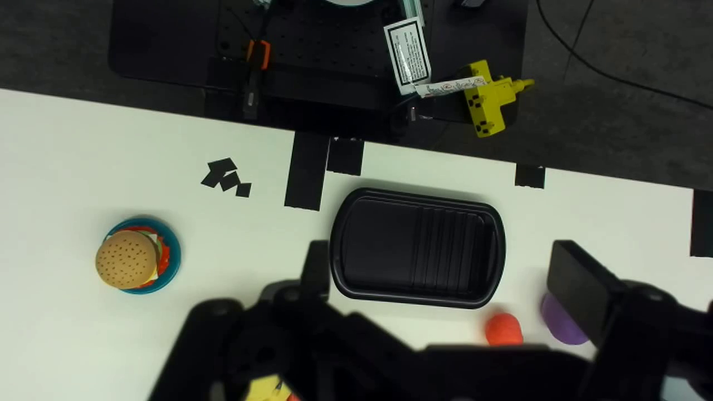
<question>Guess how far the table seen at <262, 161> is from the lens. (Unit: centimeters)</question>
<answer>approximately 57.1 cm</answer>
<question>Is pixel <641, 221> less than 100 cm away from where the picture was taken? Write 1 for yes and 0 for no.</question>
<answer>1</answer>
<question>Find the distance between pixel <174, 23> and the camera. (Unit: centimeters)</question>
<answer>approximately 54.8 cm</answer>
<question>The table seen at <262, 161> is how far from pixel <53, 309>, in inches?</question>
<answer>approximately 13.0 in</answer>
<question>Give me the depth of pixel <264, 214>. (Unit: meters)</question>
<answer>approximately 0.573 m</answer>
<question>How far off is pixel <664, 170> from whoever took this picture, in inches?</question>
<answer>approximately 61.0 in</answer>
